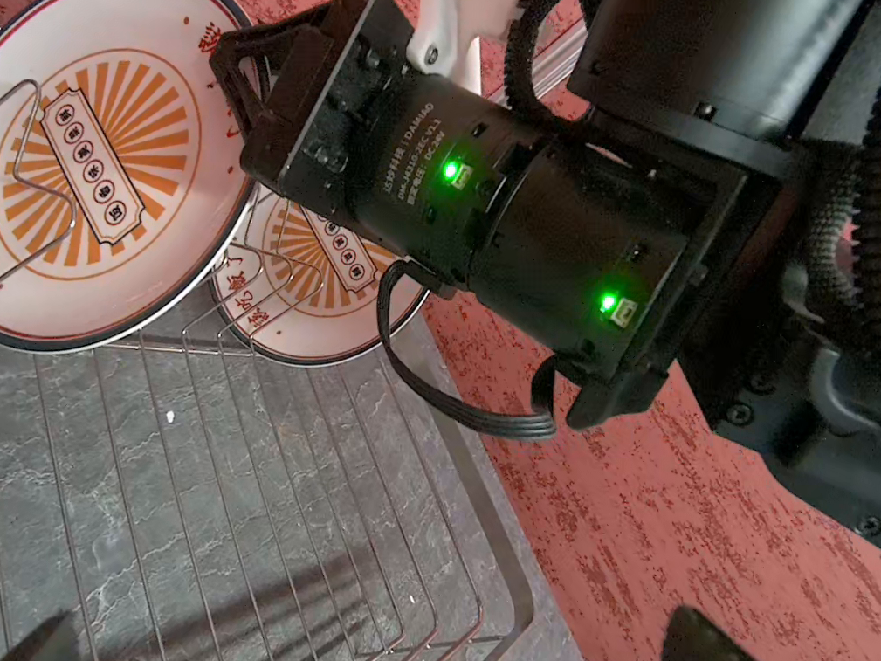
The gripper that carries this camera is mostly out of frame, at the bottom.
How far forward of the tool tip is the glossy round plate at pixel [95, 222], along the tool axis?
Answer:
Along the tool axis, the glossy round plate at pixel [95, 222] sits beyond the tool tip by 19.4 centimetres.
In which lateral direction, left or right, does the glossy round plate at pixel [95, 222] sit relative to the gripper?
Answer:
Relative to my fingers, the glossy round plate at pixel [95, 222] is on my left.
